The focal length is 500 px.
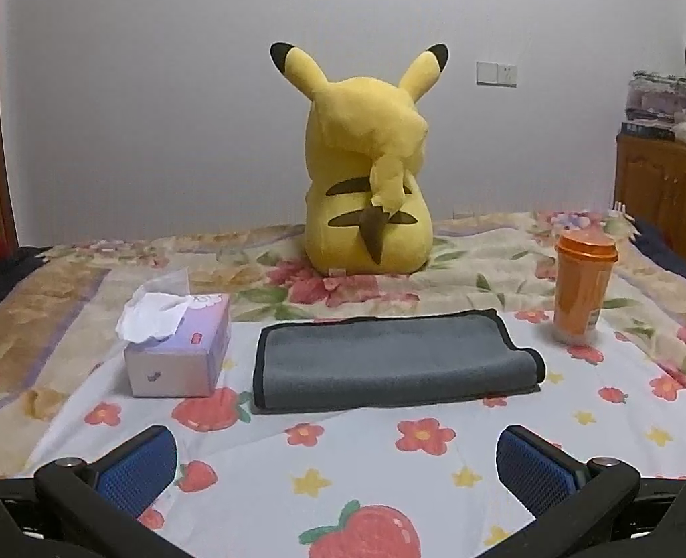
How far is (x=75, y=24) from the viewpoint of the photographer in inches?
60.31

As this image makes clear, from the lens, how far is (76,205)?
177.7cm

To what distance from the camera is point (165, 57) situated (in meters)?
1.633

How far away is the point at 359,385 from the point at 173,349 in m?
0.188

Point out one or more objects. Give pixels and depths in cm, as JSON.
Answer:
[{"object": "yellow plush toy", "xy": [368, 186], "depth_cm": 85.0}, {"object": "tissue box", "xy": [177, 345], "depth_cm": 47.5}, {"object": "lid", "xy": [587, 243], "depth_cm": 55.1}]

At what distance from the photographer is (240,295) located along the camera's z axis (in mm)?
816

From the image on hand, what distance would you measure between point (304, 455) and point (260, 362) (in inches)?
6.03

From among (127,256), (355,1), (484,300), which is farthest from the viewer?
(355,1)

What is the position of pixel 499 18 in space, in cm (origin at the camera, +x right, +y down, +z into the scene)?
(60.9, -103.2, 169.8)

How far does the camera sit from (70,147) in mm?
1696

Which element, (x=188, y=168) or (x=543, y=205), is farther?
(x=543, y=205)

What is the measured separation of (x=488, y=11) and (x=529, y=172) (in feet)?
2.245

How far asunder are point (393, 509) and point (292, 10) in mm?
1749

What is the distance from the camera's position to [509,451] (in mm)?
127

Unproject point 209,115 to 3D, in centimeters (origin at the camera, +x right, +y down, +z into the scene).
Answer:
(-49.1, -60.9, 173.1)

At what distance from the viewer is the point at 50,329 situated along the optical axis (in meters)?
0.637

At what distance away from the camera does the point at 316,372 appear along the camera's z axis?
498 mm

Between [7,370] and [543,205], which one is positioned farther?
[543,205]
